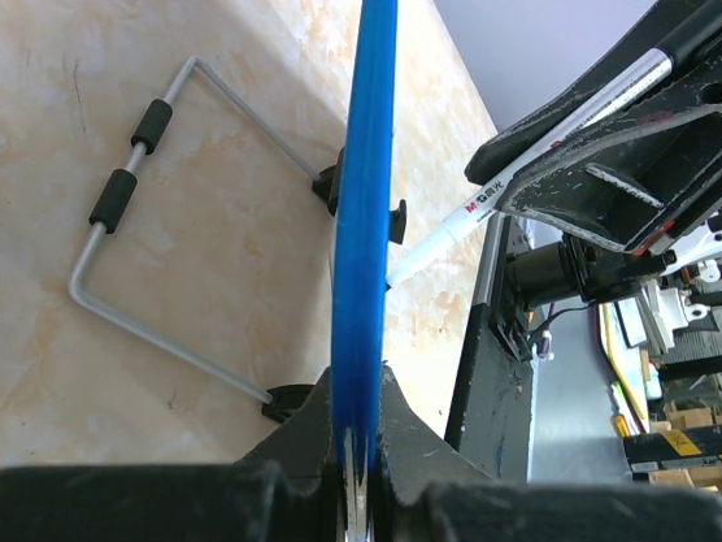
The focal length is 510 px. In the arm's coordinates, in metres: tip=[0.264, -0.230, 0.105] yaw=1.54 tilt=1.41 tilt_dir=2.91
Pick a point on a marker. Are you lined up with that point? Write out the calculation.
Marker: pixel (653, 68)
Going straight down, the gripper lands at: (177, 424)
Error right in the picture: about 0.050 m
Error up in the picture: about 0.104 m
Picture right, in the arm's axes = (cos(yaw), sin(yaw)) = (cos(1.54), sin(1.54)) = (0.031, 1.000)
Picture up, in the arm's axes = (-sin(yaw), cos(yaw)) = (-1.000, 0.031)
Move = error right * picture right + error up * picture up = 0.050 * (0.031, 1.000) + 0.104 * (-1.000, 0.031) = (-0.102, 0.053) m
Goal = tip + move = (0.264, -0.230) + (-0.102, 0.053) = (0.162, -0.177) m
Length of the move = sqrt((-0.102)^2 + 0.053^2) = 0.115 m
Lined up (within 0.02 m)? 0.115 >= 0.02, so no
